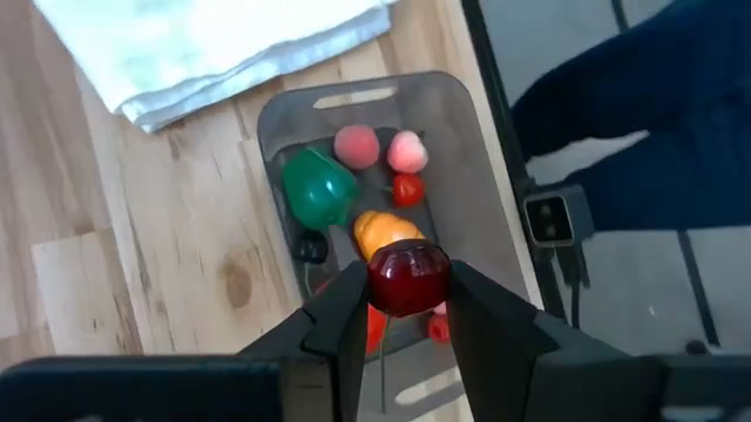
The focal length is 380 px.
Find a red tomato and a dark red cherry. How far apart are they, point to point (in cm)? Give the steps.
Red tomato: pixel (407, 182), depth ≈ 29.3 cm
Dark red cherry: pixel (411, 264), depth ≈ 9.9 cm
Offset across the image ≈ 4.0 cm
Depth offset = 29.3 - 9.9 = 19.4 cm
Total distance = sqrt(offset across the image^2 + depth offset^2) = sqrt(4.0^2 + 19.4^2) = 19.8 cm
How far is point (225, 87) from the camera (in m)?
0.27
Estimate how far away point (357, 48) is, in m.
0.32
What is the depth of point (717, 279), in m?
1.66
